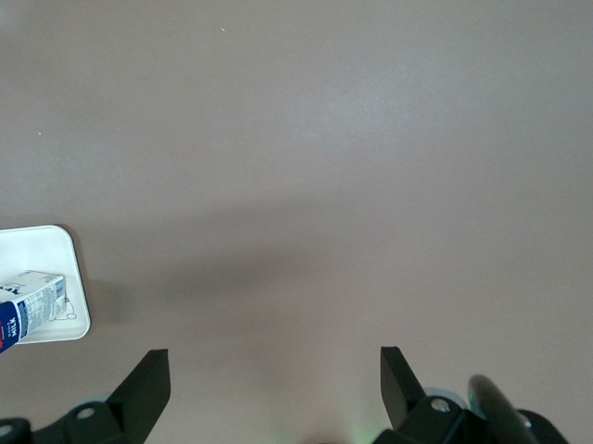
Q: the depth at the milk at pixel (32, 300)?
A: roughly 22.4 inches
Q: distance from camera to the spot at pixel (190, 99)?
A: roughly 22.9 inches
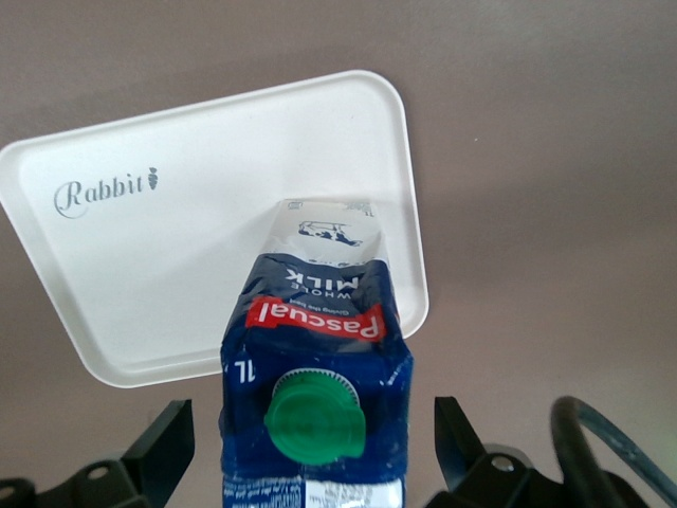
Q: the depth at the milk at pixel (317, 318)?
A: roughly 6.5 inches
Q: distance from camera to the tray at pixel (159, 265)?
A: roughly 13.0 inches
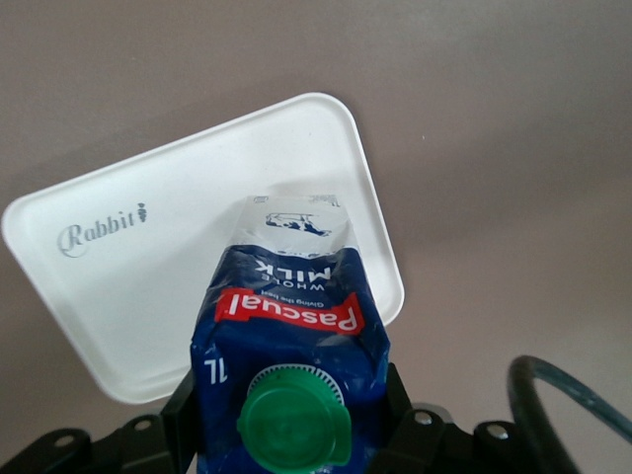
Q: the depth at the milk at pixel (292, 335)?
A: roughly 5.1 inches
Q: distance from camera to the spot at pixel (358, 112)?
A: roughly 12.1 inches
